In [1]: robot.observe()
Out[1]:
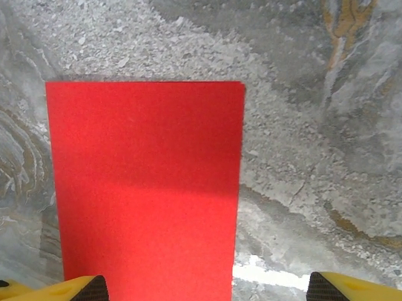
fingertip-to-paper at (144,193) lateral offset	28 millimeters to the left
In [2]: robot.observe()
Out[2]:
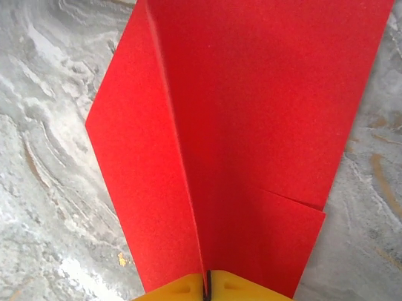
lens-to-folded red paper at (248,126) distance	99 millimeters
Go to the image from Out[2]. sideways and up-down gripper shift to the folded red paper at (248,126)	14 millimeters to the right, then 46 millimeters up
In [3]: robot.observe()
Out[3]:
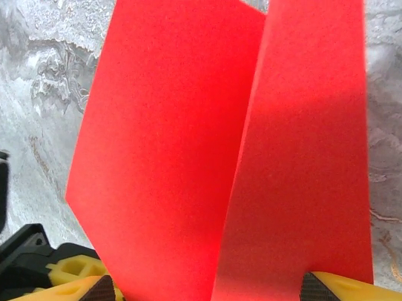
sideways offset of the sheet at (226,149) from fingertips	7 millimeters to the right
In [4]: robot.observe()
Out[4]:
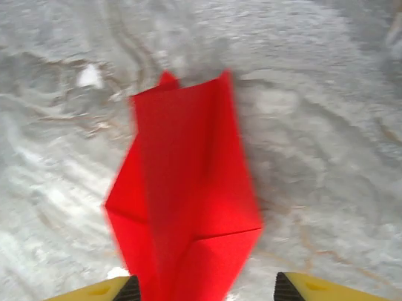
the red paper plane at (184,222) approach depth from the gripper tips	70 millimeters
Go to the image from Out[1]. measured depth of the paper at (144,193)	133 millimeters
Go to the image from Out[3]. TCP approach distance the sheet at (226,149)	29 millimeters
